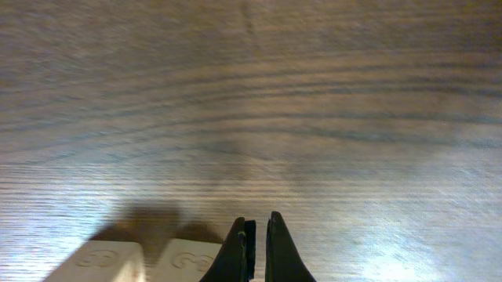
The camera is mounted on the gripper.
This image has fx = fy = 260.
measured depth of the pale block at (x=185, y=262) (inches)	4.4
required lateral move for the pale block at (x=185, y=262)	left
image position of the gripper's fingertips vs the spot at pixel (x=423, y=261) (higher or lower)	higher
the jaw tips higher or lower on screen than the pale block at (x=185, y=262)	higher
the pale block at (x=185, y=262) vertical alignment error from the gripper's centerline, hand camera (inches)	down by 1.0
